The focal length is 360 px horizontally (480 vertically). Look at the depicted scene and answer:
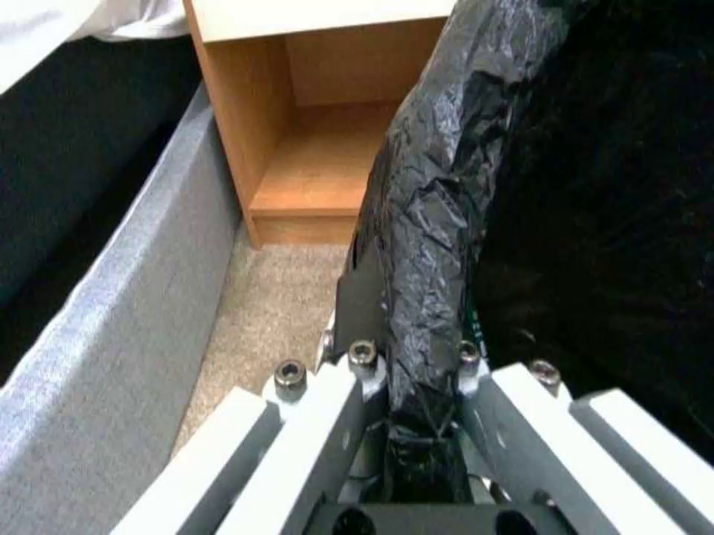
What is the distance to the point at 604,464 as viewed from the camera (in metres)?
0.064

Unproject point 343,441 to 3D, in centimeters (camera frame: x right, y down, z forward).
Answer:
(-0.3, 3.0, 8.3)

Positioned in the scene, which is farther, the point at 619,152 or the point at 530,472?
the point at 619,152

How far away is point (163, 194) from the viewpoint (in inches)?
18.48

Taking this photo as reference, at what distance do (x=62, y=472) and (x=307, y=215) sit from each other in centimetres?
40.5

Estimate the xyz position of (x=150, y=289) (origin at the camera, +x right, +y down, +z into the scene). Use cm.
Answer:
(-23.8, 1.9, 41.7)

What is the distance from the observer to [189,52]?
23.63 inches

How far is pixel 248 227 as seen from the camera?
64.7 cm

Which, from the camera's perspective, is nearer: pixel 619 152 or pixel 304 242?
pixel 619 152

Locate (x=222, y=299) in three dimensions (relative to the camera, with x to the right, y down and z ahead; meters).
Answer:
(-0.223, 0.041, 0.600)

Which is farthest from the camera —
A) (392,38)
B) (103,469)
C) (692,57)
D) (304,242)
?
(392,38)

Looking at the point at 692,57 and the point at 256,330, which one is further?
the point at 256,330

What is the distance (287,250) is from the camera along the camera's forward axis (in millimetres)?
657

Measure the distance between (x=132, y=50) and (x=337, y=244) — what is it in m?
0.365

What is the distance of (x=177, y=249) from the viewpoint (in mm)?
474

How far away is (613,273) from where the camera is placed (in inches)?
7.70

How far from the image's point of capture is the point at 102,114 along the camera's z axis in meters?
0.421

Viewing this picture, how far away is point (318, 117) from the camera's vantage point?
2.652 ft

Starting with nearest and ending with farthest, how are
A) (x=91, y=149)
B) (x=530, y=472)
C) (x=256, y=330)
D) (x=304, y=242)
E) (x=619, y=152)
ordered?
(x=530, y=472) → (x=619, y=152) → (x=91, y=149) → (x=256, y=330) → (x=304, y=242)

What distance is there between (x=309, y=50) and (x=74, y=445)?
682 millimetres

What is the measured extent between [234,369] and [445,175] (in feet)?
1.587

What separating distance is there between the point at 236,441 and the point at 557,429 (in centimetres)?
6.4

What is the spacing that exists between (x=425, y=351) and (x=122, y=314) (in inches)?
15.17
